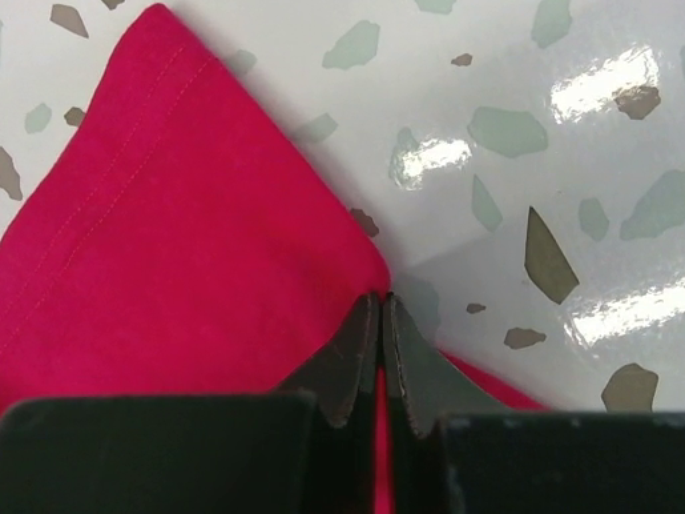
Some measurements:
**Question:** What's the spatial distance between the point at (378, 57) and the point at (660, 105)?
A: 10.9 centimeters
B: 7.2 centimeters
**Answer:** B

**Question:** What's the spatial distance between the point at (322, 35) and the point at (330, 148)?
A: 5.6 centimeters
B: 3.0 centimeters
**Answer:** B

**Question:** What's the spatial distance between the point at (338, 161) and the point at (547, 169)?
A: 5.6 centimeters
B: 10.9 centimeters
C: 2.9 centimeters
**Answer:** A

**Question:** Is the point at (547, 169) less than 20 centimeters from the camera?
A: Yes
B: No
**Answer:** A

